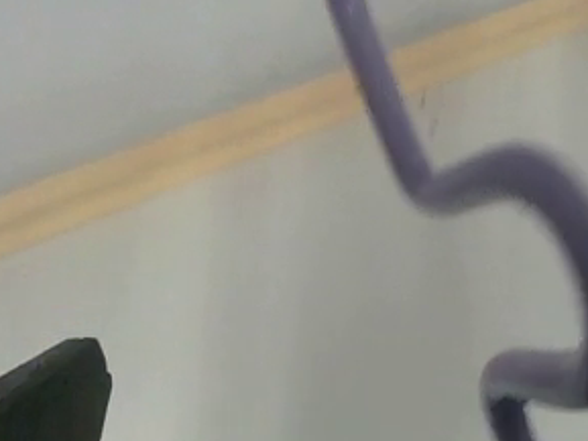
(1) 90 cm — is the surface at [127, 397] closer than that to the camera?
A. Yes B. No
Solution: A. Yes
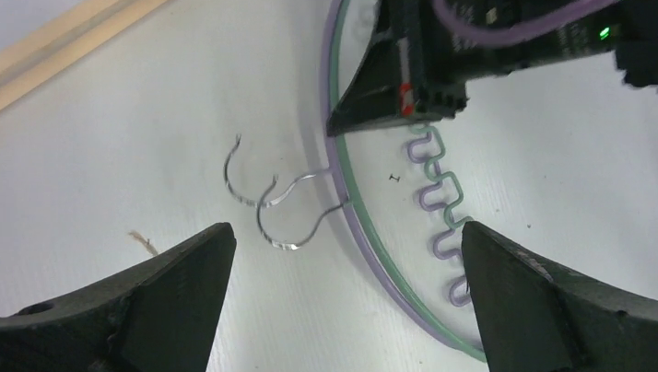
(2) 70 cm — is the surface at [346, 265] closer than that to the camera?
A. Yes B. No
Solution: A. Yes
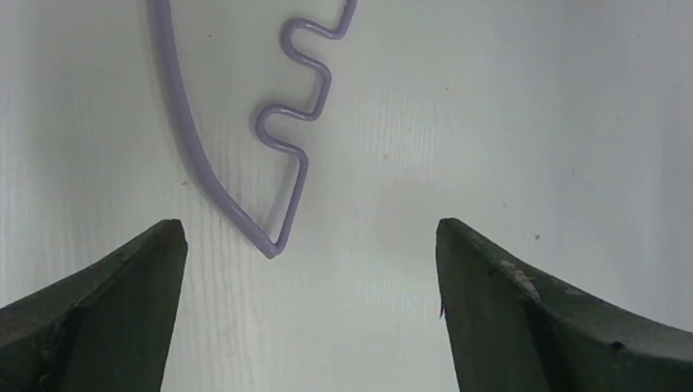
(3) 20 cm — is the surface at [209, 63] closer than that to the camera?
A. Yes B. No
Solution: B. No
